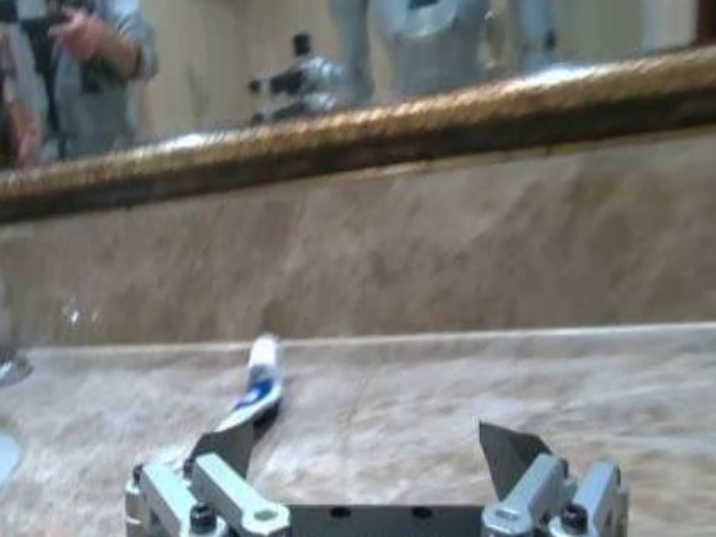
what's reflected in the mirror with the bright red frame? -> The frame is gold and dark brown, not red; it reflects a person and robot-like equipment.
Kindly provide the distance between the white tube at (257, 376) and the surface at (674, 174). Use cm. Answer in JSON. -> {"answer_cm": 38.5}
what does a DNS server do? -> Translates domain names into IP addresses.
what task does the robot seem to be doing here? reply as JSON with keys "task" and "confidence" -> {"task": "reaching toward the item on the counter, possibly to pick it up", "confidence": "medium"}
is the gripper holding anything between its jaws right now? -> No, the space between the jaws is empty.
